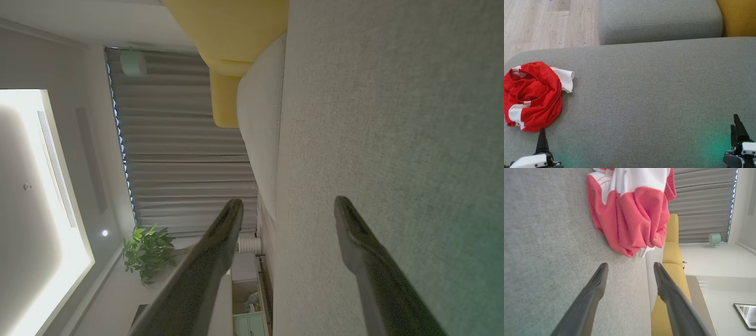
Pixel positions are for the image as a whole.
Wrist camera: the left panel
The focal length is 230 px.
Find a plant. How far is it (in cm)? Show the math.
Location: (146, 252)
Edge pixels: (131, 272), (166, 229)
Size in pixels = √((166 − 131)² + (272 − 229)²) = 55 px
Actual size ≈ 74.5 cm
Distance from the camera = focal length × actual size ÷ size in pixels = 230 × 74.5 ÷ 55 = 311.5 cm
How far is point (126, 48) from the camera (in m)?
2.89
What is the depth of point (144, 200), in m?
3.85
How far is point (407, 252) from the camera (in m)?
0.12
